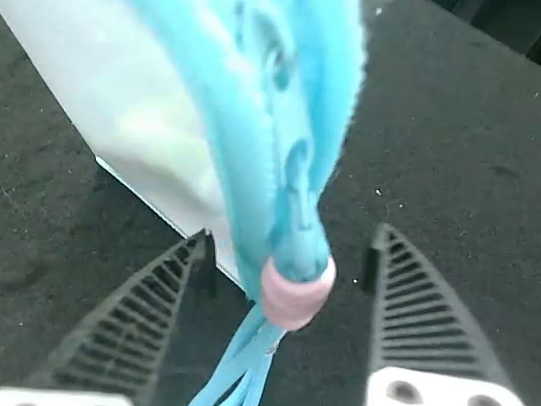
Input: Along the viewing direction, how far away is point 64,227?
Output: 238 millimetres
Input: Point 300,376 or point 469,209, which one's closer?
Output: point 300,376
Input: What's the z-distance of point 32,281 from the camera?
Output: 221 millimetres
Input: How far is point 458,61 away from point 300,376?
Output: 272 millimetres
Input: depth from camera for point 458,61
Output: 364 millimetres
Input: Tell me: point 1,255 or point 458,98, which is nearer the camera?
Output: point 1,255
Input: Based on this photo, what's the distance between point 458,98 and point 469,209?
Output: 97 millimetres
